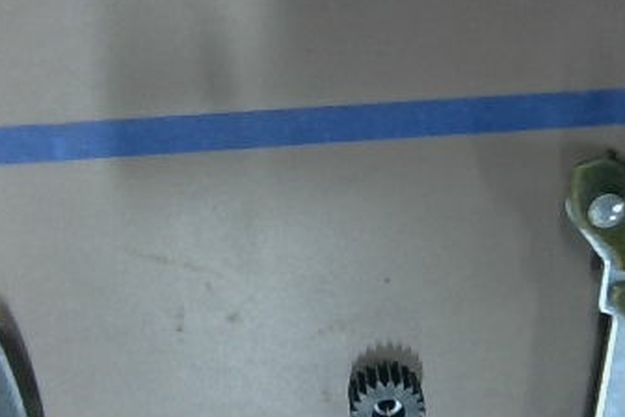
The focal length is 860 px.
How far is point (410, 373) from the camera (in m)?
0.25
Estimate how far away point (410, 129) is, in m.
0.23
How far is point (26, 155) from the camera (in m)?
0.22
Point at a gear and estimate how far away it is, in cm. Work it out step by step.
Pixel: (385, 388)
Endpoints: (348, 400), (423, 400)
Size in pixels = 423 - 348 = 75 px
Real size ≈ 2.1 cm
Distance = focal length × real size / size in pixels = 860 × 2.1 / 75 = 24.1 cm
